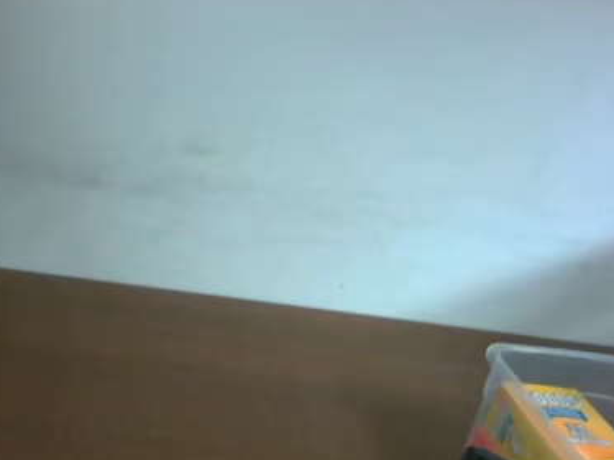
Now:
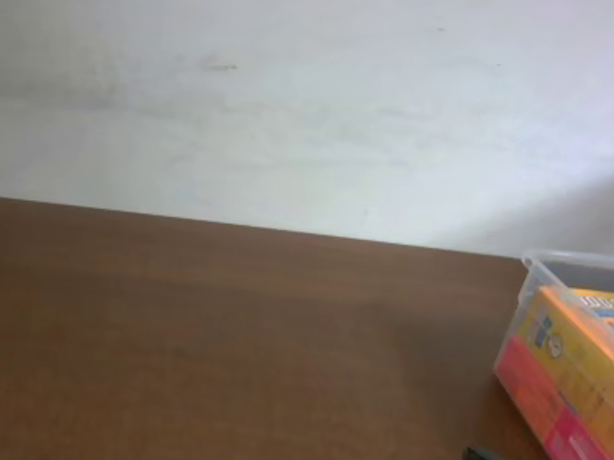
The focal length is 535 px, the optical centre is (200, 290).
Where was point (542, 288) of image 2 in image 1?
[504, 385]
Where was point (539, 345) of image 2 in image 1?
[502, 441]
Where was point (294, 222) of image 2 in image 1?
[274, 295]
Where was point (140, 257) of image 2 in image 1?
[124, 333]
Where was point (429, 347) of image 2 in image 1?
[401, 431]
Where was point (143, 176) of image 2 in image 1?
[129, 249]
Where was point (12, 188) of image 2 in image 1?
[0, 258]
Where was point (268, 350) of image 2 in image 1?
[246, 437]
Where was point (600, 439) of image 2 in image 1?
out of view
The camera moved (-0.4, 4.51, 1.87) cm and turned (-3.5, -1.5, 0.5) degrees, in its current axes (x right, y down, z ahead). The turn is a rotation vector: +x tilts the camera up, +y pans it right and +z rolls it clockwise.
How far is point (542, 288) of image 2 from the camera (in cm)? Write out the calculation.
Match in image 1: (504, 385)
Lens distortion: small
Without the rotation = (504, 385) rotated by (3.5, 1.5, -0.5) degrees = (521, 350)
Parallax in y = 350 − 288 = 62 px
Pixels from centre = 350 − 290 = 60 px
Depth = (focal length × move down − pixels from centre × move ahead) ÷ parallax = (535 × 4.51 − 60 × 1.87) ÷ 62 = (2412.85 − 112.2) ÷ 62 = 2300.65 ÷ 62 = 37.1 cm
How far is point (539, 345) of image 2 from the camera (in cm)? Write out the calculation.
Match in image 1: (502, 441)
Lens distortion: small
Without the rotation = (502, 441) rotated by (3.5, 1.5, -0.5) degrees = (517, 406)
Parallax in y = 406 − 345 = 61 px
Pixels from centre = 406 − 290 = 116 px
Depth = (focal length × move down − pixels from centre × move ahead) ÷ parallax = (535 × 4.51 − 116 × 1.87) ÷ 61 = (2412.85 − 216.92) ÷ 61 = 2195.93 ÷ 61 = 36.0 cm
